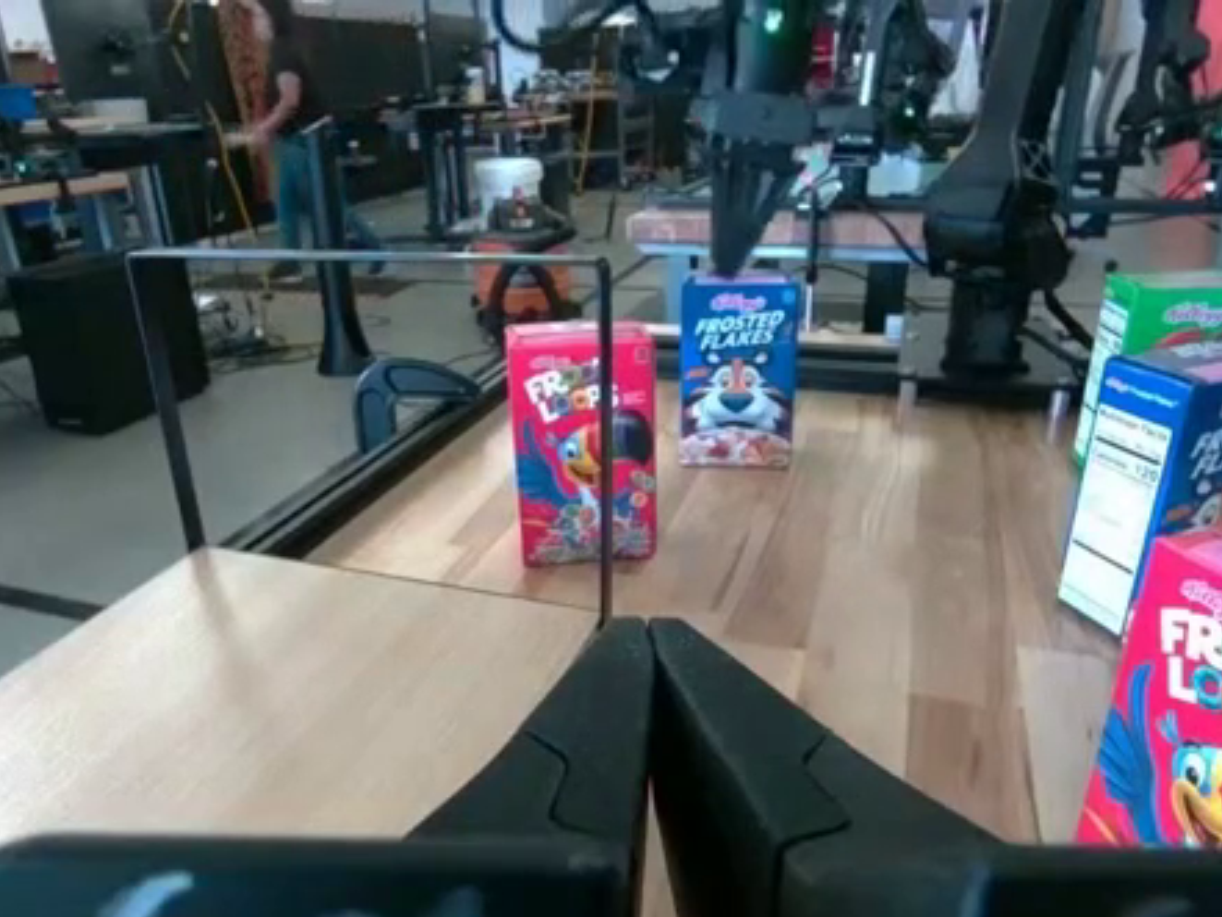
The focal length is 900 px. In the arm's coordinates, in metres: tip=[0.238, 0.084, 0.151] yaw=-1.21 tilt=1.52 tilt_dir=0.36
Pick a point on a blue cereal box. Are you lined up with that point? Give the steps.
Blue cereal box: at (1206, 403)
Spot straight below the gripper: below the image
Error right in the image: about 0.232 m
Error up in the image: about 0.242 m
Image right, in the arm's axes = (cos(yaw), sin(yaw)) = (cos(-1.21), sin(-1.21)) = (0.353, -0.936)
Image up, in the arm's axes = (-sin(yaw), cos(yaw)) = (0.936, 0.353)
Move = error right * image right + error up * image up = 0.232 * (0.353, -0.936) + 0.242 * (0.936, 0.353) = (0.308, -0.132) m
Goal = tip + move = (0.238, 0.084) + (0.308, -0.132) = (0.546, -0.048) m
Distance to move = sqrt(0.308^2 + (-0.132)^2) = 0.335 m
Lined up (within 0.02 m)? 0.335 >= 0.02, so no
